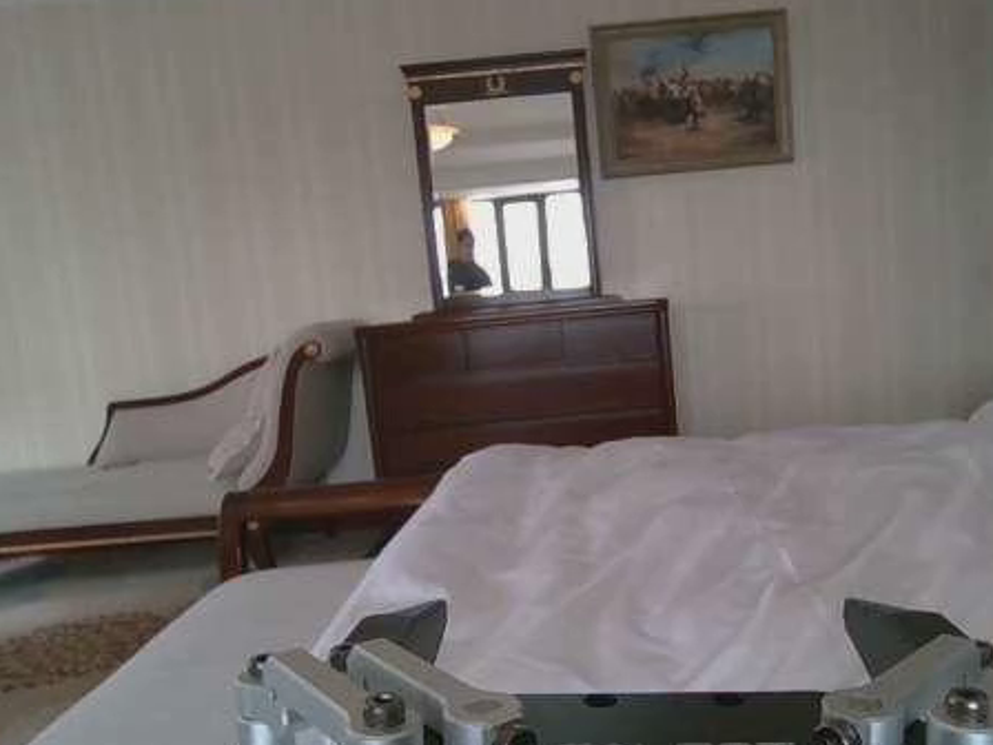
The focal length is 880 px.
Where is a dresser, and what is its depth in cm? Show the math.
Location: (559, 373)
Edge pixels: (366, 401), (669, 361)
Size in the image = √((669 − 366)² + (401 − 361)²) = 306 px
Real size ≈ 114.6 cm
Distance from the camera = focal length × real size / size in the image = 880 × 114.6 / 306 = 329.6 cm
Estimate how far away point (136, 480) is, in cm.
323.0
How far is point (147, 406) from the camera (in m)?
3.609
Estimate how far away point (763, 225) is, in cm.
368.8
